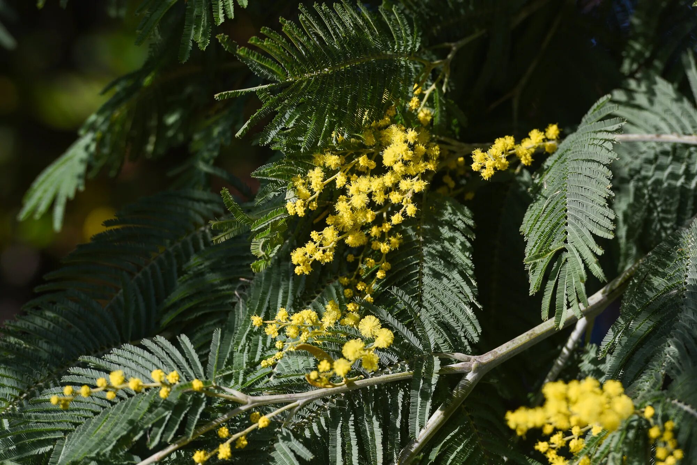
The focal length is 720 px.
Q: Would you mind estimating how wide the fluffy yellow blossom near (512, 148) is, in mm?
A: Roughly 14mm
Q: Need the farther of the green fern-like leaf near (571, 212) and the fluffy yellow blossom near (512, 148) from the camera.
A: The fluffy yellow blossom
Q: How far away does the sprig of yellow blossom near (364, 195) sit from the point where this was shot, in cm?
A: Roughly 28.5cm
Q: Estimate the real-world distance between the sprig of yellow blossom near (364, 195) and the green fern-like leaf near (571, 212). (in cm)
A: Roughly 8.0cm
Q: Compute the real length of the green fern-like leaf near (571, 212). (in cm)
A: Roughly 8.7cm
